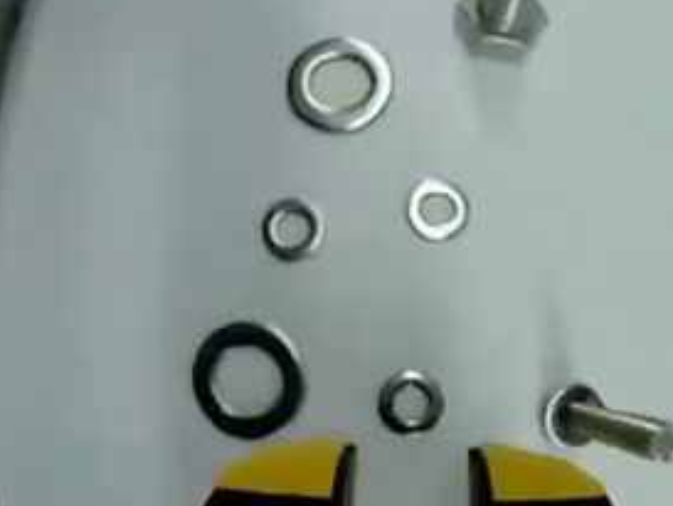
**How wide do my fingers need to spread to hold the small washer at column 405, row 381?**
about 0.019 m

